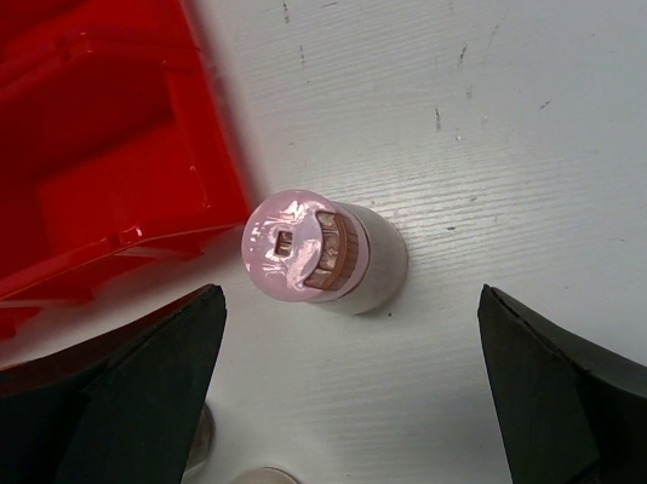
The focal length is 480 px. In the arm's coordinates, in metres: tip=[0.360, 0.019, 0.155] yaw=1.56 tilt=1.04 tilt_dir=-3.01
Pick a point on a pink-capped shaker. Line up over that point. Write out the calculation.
Pink-capped shaker: pixel (318, 249)
Spot straight below the gripper: (414, 304)
Offset right in the picture ≈ -0.023 m
Offset up in the picture ≈ 0.020 m
Picture right, in the arm's axes = (cos(yaw), sin(yaw)) = (cos(1.56), sin(1.56)) = (0.011, 1.000)
Picture up, in the arm's axes = (-sin(yaw), cos(yaw)) = (-1.000, 0.011)
Move = offset right × picture right + offset up × picture up = -0.023 × (0.011, 1.000) + 0.020 × (-1.000, 0.011) = (-0.020, -0.023) m
Goal = tip + move = (0.360, 0.019) + (-0.020, -0.023) = (0.340, -0.004) m
Length of the move = √((-0.020)² + (-0.023)²) = 0.030 m
Lined up before moving (within 0.02 m)? 0.030 ≥ 0.02, so no
